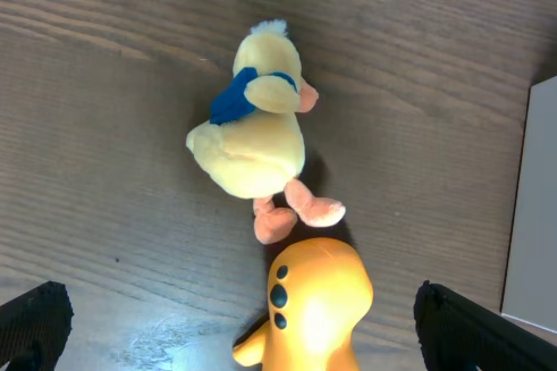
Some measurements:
### Looking at the image, is the yellow toy located at (320, 285) situated on the gripper's left or right?
It's right for the yellow toy located at (320, 285).

### How much further along its pointing direction must the tool tip go to reach the level of the yellow toy located at (320, 285)?
About 9.5 centimetres, forward only.

